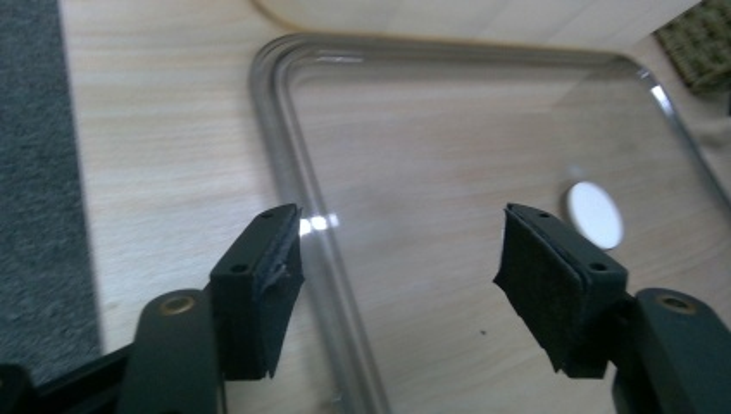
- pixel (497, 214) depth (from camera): 0.165 m
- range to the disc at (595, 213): 0.186 m
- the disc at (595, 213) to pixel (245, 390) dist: 0.177 m
